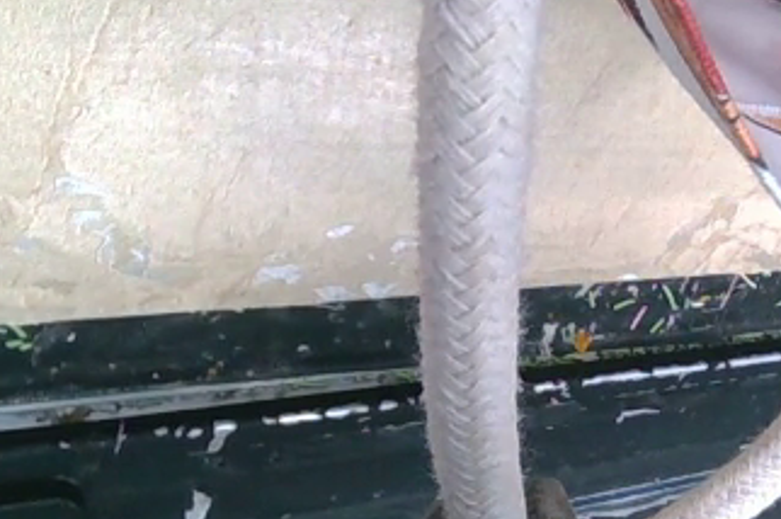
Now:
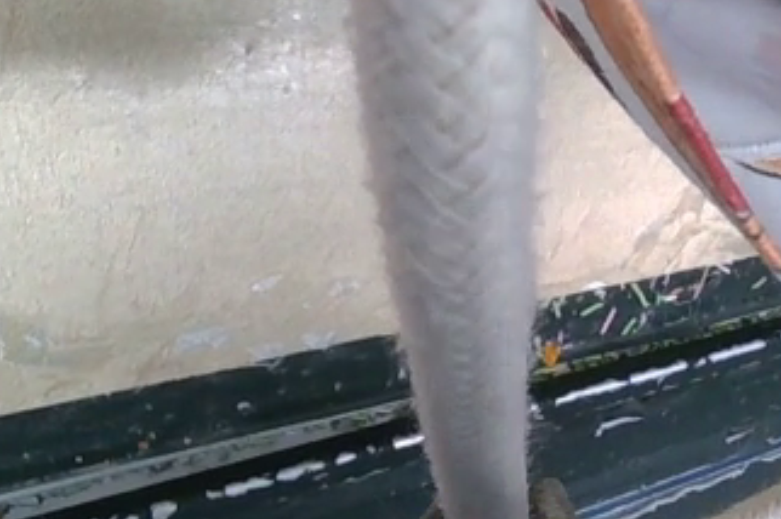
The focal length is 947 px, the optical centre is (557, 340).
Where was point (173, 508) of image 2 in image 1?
[233, 427]
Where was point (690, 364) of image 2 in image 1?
[710, 366]
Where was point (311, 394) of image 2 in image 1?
[363, 346]
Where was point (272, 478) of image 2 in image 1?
[322, 414]
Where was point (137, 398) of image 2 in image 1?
[213, 326]
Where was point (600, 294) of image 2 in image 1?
[633, 290]
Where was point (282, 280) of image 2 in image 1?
[353, 230]
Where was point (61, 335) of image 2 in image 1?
[162, 253]
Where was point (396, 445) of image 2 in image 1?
hidden
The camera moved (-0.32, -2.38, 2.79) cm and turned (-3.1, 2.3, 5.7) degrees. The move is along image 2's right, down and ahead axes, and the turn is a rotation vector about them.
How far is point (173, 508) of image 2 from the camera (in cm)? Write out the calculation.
In image 1: (233, 427)
Lens distortion: small
With the camera's turn undone = (233, 427) rotated by (3.1, -2.3, -5.7) degrees = (199, 410)
Disparity in y = 410 - 508 = -98 px
Pixels from centre = 410 - 340 = 70 px
Depth = (focal length * move down - pixels from centre * move ahead) / disparity = (947 * (-2.38) - 70 * 2.79) / (-98) = (-2253.86 - 195.3) / (-98) = -2449.16 / (-98) = 25.0 cm
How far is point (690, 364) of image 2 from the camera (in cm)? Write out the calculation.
In image 1: (710, 366)
Lens distortion: small
With the camera's turn undone = (710, 366) rotated by (3.1, -2.3, -5.7) degrees = (671, 301)
Disparity in y = 301 - 364 = -63 px
Pixels from centre = 301 - 340 = -39 px
Depth = (focal length * move down - pixels from centre * move ahead) / disparity = (947 * (-2.38) - (-39) * 2.79) / (-63) = (-2253.86 - (-108.81)) / (-63) = -2145.05 / (-63) = 34.0 cm
